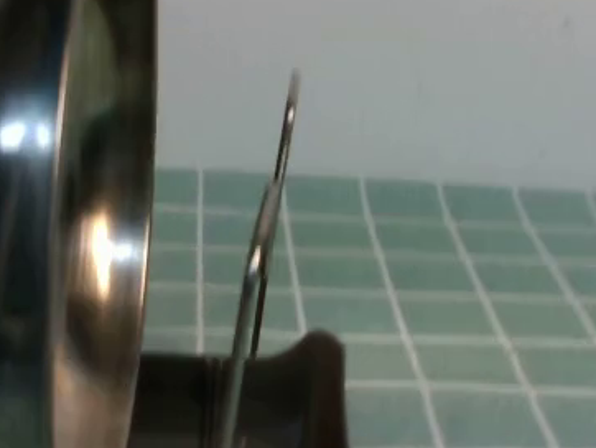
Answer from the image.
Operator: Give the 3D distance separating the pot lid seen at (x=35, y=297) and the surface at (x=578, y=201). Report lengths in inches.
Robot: 19.7 inches
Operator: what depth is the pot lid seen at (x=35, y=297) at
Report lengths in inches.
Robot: 7.9 inches
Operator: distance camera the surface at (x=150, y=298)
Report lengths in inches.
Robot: 19.2 inches
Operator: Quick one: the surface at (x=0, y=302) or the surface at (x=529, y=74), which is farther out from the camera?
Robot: the surface at (x=529, y=74)
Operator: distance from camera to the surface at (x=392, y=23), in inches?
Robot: 22.6 inches
